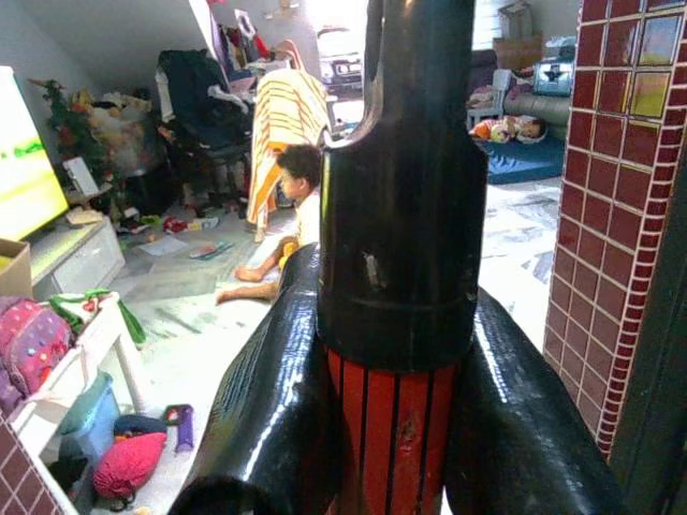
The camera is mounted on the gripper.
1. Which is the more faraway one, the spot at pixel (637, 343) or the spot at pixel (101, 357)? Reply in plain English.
Farther: the spot at pixel (101, 357)
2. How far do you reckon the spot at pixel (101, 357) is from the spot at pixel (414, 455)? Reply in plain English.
approx 43.0 inches
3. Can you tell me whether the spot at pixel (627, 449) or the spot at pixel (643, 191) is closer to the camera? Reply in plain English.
The spot at pixel (643, 191) is nearer the lens.
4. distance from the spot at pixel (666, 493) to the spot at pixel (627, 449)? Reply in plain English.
About 4.7 inches apart.
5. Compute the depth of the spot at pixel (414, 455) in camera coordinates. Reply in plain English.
Somewhere near 2.5 inches.
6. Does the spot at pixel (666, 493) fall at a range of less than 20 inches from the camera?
No
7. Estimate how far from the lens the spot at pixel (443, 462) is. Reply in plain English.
Its depth is about 2.6 inches.
